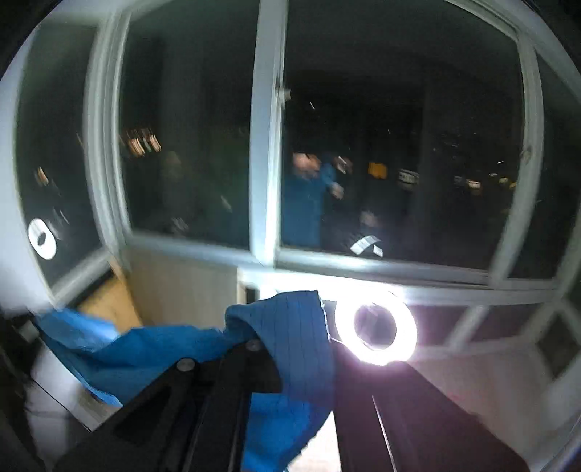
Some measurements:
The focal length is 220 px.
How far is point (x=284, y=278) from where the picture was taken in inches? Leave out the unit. 28.2
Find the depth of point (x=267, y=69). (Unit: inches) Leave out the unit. 17.9
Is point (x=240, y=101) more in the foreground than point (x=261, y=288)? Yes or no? Yes.
